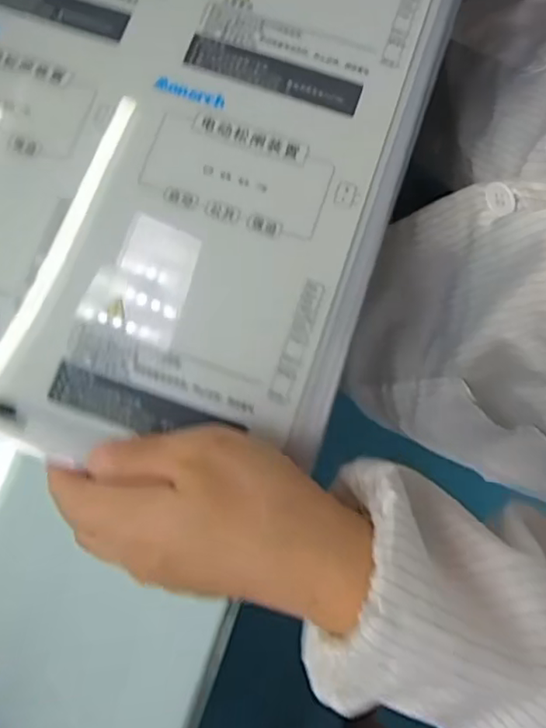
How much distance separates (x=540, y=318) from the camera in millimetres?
285

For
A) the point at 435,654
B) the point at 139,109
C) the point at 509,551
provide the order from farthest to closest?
the point at 139,109
the point at 509,551
the point at 435,654

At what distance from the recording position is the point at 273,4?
0.275 meters

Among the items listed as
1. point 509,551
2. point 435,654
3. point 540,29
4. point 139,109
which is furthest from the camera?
point 540,29

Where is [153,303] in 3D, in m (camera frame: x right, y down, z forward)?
(-0.059, -0.035, 0.301)

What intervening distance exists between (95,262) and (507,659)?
0.237 meters

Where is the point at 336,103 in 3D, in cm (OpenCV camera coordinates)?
(3.2, -13.6, 27.9)

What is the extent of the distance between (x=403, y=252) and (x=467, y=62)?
15.8 cm

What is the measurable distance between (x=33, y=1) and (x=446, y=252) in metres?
0.283

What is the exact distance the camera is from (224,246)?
294mm

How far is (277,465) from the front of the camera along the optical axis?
0.274m

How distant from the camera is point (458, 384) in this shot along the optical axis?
0.354 m

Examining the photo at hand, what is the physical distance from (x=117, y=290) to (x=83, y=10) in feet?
0.515

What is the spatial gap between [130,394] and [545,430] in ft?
0.779

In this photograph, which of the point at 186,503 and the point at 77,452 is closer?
the point at 186,503

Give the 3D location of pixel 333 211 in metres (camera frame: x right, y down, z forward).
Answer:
(0.031, -0.079, 0.287)

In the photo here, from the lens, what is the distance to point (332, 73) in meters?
0.278

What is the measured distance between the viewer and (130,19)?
0.288 meters

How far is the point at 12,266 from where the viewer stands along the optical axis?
1.016 feet

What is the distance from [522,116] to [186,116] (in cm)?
19.3

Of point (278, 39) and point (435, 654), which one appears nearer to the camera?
point (435, 654)

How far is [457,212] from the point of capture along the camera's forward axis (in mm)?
330

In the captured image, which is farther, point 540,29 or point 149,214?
point 540,29
